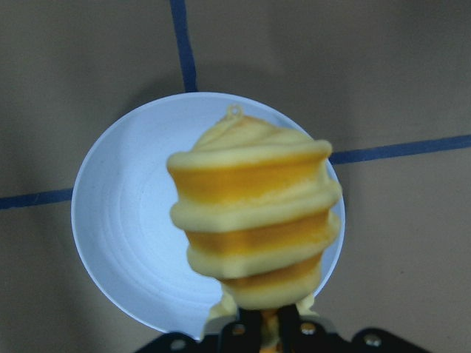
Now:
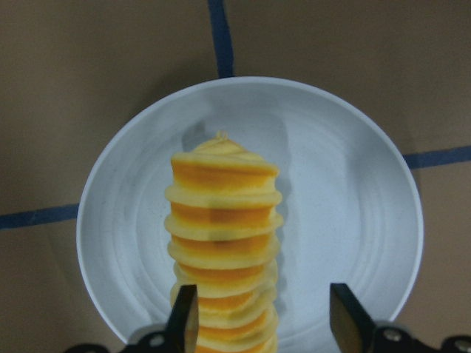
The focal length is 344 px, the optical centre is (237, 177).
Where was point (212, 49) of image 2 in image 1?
[179, 67]
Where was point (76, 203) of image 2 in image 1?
[71, 188]
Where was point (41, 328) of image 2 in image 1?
[43, 290]
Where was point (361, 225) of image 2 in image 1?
hidden
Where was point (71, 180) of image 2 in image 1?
[67, 169]
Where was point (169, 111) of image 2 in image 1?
[144, 117]
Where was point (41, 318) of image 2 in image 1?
[43, 282]
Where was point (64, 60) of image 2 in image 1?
[61, 74]
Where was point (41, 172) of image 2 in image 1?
[42, 162]
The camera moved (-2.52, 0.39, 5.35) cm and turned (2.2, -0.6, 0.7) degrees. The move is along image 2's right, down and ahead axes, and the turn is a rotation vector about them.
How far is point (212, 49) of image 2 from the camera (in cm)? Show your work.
Match in image 1: (179, 67)
Lens distortion: small
With the camera's turn undone = (179, 67) rotated by (-2.2, 0.6, -0.7) degrees = (182, 82)
Disparity in y = 82 − 49 = 33 px
Pixels from centre = 82 − 177 = -95 px
Depth = (focal length × move down − pixels from centre × move ahead) ÷ disparity = (344 × 0.39 − (-95) × 5.35) ÷ 33 = (134.16 − (-508.25)) ÷ 33 = 642.41 ÷ 33 = 19.5 cm
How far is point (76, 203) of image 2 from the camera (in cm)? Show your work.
Match in image 1: (71, 188)
Lens distortion: small
With the camera's turn undone = (71, 188) rotated by (-2.2, 0.6, -0.7) degrees = (75, 203)
Disparity in x = 75 − 76 = -1 px, too small to triangulate
Estimated depth ≈ 22.2 cm
